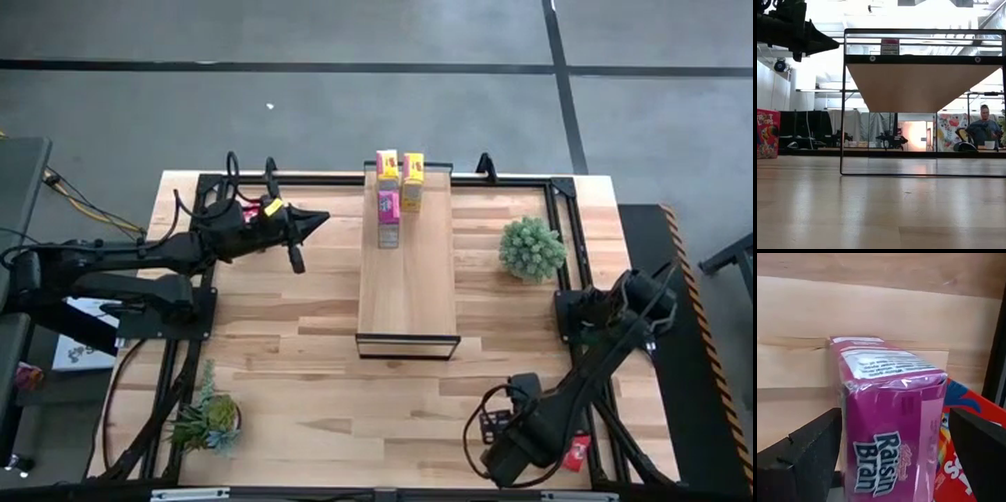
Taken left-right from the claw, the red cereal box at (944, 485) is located 3.3 cm to the right.
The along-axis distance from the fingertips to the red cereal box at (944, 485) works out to 1.5 cm.
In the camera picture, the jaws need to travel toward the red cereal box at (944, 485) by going down.
